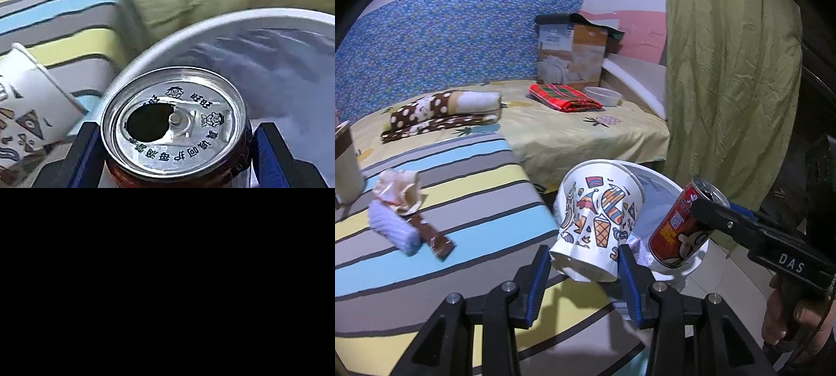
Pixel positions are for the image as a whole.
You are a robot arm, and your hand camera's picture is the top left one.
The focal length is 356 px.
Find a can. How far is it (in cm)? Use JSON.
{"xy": [184, 163], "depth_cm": 10.3}
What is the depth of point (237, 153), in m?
0.106
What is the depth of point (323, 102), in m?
0.307
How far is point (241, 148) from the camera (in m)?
0.107
